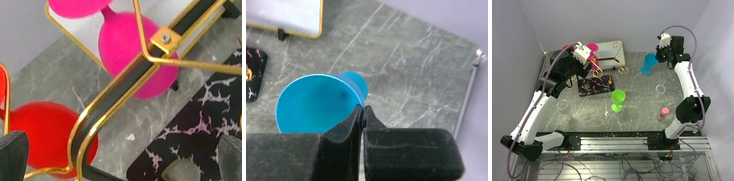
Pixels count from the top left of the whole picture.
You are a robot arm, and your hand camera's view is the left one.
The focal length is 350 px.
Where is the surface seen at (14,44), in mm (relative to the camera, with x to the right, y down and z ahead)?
(-200, -86, 657)

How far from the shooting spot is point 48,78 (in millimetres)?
667

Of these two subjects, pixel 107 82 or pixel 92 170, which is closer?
pixel 92 170

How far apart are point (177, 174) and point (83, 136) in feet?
0.845

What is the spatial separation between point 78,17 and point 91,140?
3.98 inches

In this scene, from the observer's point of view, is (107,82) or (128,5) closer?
(128,5)

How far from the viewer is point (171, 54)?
25.8cm

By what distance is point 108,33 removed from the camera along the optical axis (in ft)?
1.149

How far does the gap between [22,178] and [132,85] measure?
5.00 inches

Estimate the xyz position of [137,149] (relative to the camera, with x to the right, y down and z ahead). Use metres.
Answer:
(0.026, 0.092, 0.537)

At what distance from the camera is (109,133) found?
0.567 metres

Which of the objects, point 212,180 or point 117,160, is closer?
point 212,180

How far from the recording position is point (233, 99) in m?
0.486

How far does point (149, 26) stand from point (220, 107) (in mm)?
193

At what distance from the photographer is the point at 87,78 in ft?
2.060

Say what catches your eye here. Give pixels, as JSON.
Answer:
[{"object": "red glass", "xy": [42, 136]}, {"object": "pink glass", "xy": [126, 52]}, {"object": "rack", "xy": [197, 61]}]

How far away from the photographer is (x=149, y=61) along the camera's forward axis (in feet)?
0.834

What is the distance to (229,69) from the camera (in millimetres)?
225
